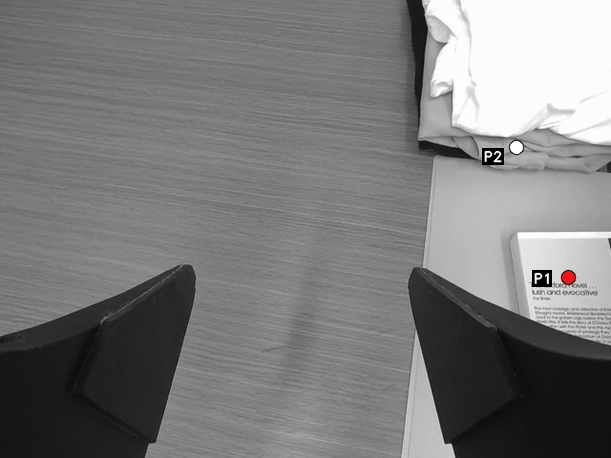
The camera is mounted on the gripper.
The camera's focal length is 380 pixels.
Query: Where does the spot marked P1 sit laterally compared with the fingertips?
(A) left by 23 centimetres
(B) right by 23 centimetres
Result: B
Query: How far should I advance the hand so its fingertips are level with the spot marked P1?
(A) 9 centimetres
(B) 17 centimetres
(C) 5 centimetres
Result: A
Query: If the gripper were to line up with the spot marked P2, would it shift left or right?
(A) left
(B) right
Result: B
